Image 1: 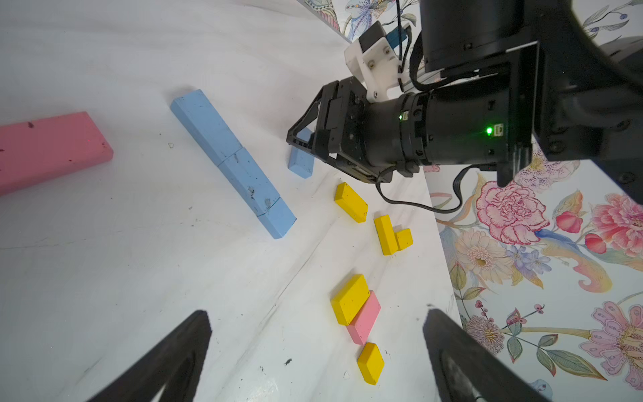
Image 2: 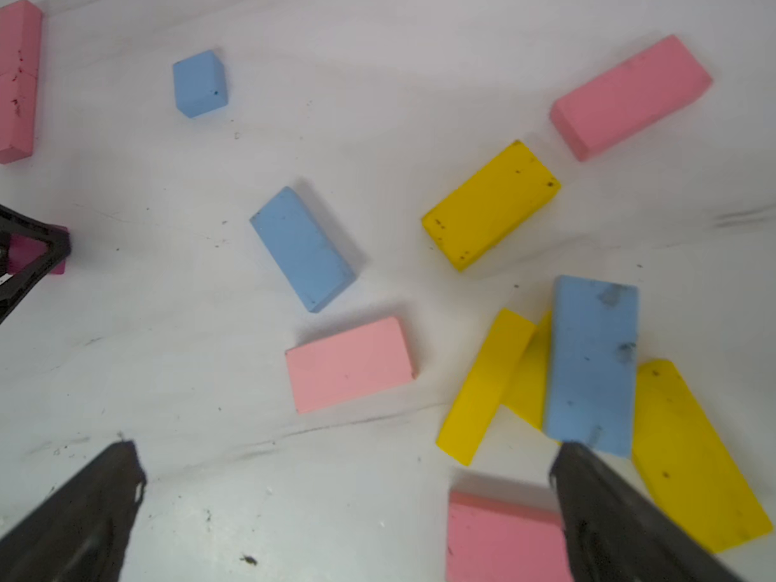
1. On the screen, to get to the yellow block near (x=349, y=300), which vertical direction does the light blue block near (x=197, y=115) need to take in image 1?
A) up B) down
B
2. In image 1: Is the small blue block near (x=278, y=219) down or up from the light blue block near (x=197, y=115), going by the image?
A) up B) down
B
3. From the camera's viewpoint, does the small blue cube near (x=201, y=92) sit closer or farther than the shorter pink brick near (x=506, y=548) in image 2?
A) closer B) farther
B
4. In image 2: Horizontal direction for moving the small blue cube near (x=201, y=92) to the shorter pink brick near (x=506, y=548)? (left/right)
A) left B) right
B
